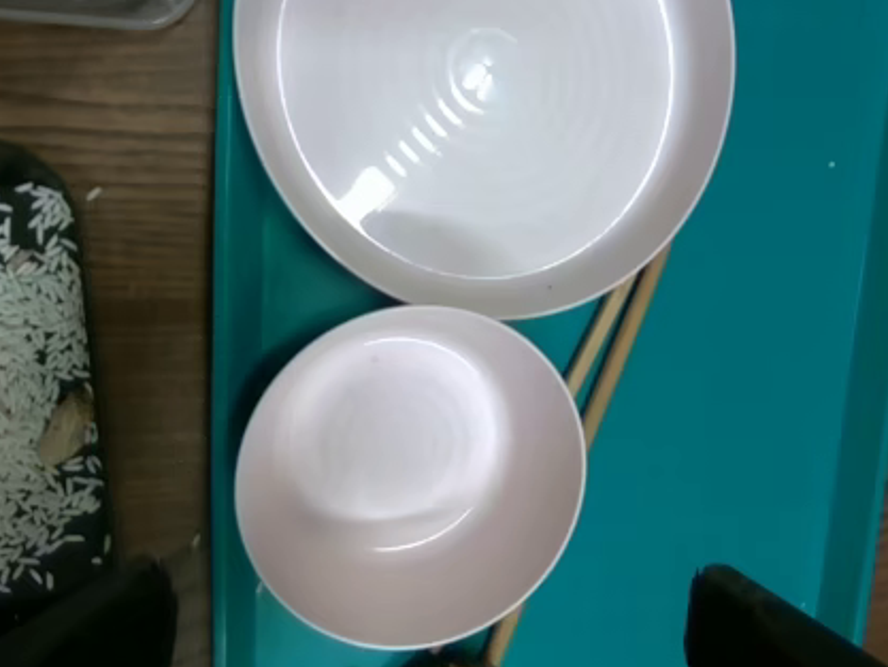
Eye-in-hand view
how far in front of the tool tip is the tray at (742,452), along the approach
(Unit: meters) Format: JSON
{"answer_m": 0.194}
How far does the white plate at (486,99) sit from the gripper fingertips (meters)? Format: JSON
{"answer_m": 0.212}
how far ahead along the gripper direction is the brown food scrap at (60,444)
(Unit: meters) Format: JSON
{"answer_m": 0.132}
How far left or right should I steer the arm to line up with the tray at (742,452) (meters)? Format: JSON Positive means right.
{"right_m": 0.142}
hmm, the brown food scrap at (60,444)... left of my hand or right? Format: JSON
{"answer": "left"}
